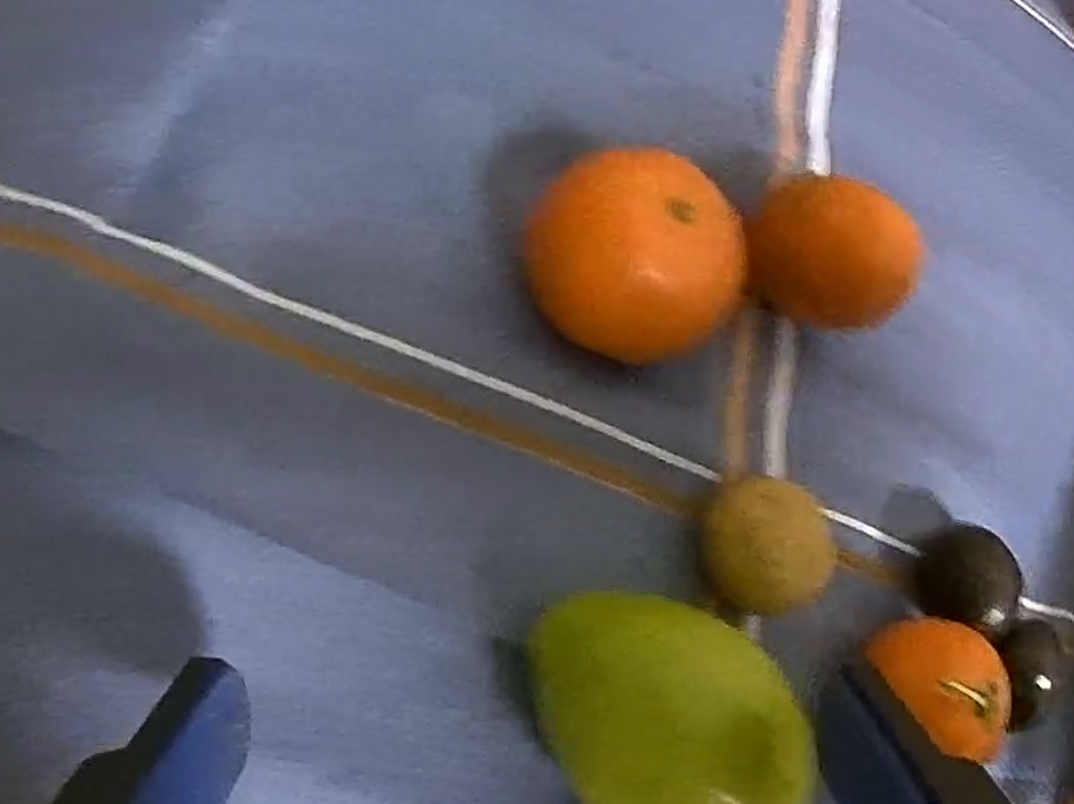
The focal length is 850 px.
[request] I'm curious, is the orange @ <637, 259> wider than 80 millimetres? Reply YES or NO.
[reply] NO
[request] As seen in the frame, should the green fruit @ <675, 730> be carried up or down to reach the orange @ <637, 259>?
[reply] up
